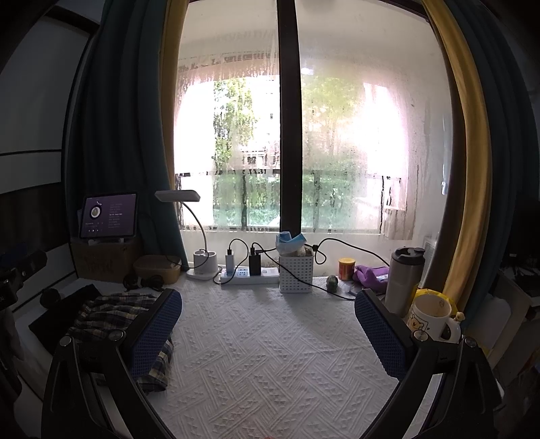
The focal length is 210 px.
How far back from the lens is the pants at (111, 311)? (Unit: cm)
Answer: 33.3 cm.
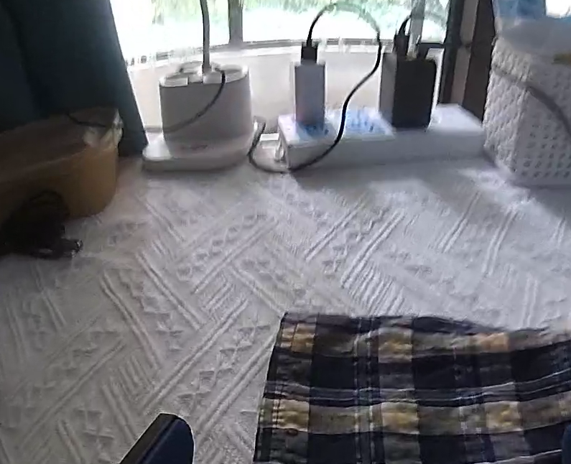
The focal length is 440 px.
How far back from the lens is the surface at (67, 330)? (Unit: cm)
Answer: 25.2 cm.
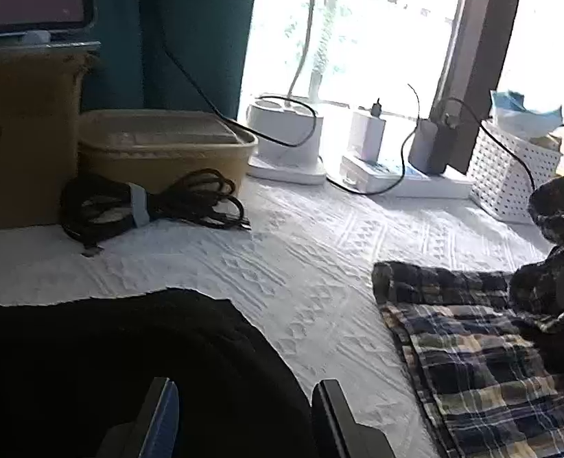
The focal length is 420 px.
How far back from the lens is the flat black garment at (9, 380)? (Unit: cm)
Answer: 15.6 cm.
